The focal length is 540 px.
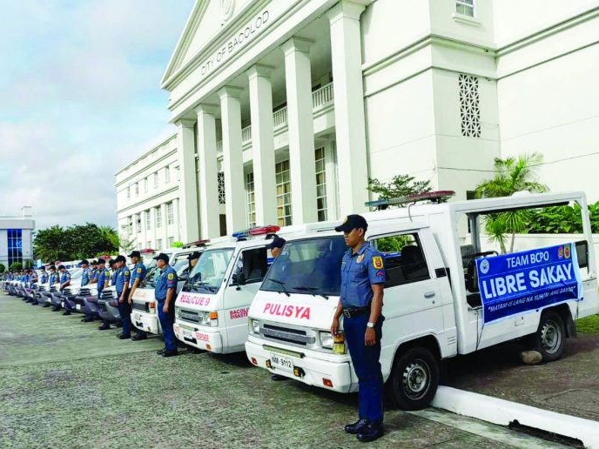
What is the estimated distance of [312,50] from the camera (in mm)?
22704

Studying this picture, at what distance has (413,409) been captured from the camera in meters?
5.24

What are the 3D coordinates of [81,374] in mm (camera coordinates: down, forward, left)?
(2064, 7390, 2998)

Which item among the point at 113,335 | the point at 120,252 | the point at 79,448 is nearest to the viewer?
the point at 79,448

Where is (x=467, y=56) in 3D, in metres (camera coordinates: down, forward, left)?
(-5.23, 16.70, -5.22)

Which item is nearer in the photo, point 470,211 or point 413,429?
point 413,429

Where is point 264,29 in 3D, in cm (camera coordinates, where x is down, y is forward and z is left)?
(-774, 2129, 140)

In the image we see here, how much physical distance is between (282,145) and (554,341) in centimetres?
1965

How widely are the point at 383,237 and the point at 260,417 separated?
2158 millimetres

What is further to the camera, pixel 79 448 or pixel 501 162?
pixel 501 162

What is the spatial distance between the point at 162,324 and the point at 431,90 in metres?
11.0

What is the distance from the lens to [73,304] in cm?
1478

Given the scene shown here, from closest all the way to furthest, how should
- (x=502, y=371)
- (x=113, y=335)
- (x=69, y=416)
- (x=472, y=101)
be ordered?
(x=69, y=416) < (x=502, y=371) < (x=113, y=335) < (x=472, y=101)

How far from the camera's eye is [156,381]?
684 cm

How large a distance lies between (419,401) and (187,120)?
1131 inches

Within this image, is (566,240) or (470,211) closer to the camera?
(470,211)

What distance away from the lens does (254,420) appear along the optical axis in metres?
5.12

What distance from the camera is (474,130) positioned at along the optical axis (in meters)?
16.7

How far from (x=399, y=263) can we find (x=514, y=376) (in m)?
2.09

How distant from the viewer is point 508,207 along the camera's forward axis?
6.59m

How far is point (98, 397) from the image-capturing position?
6.18 metres

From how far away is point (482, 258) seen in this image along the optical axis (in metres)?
6.05

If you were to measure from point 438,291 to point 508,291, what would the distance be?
1186 millimetres
